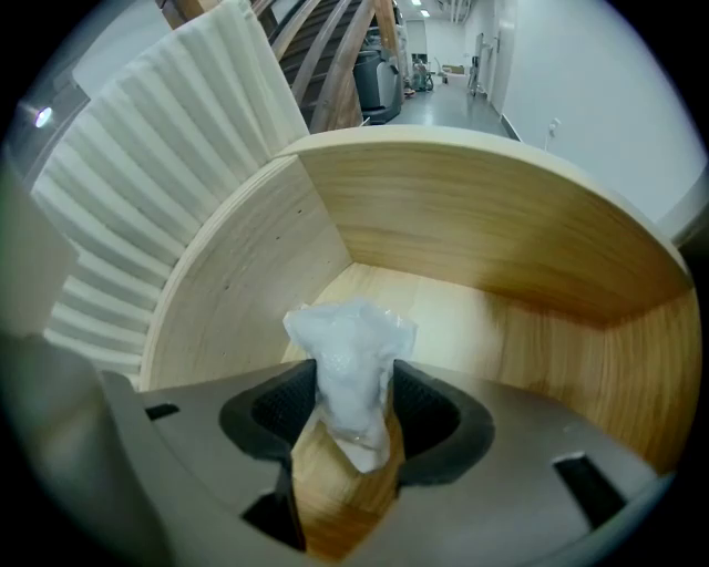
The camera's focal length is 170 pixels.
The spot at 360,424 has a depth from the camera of 7.8 cm.
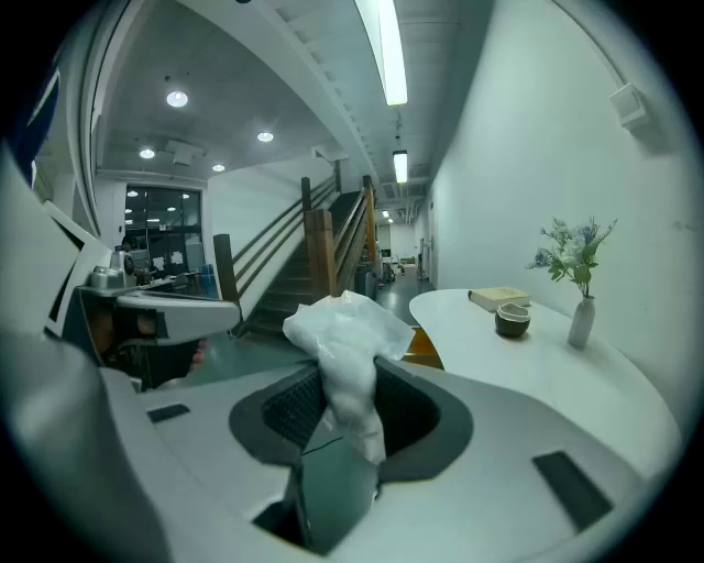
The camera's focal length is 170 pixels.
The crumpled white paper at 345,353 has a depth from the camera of 9.6 cm.
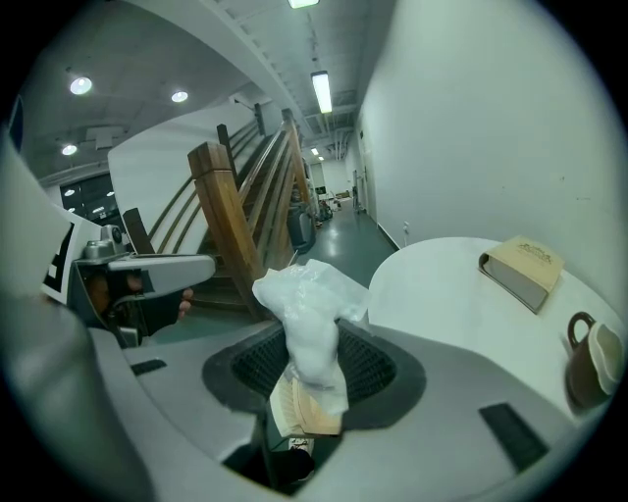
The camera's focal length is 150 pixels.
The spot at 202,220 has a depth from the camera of 189.4 cm.
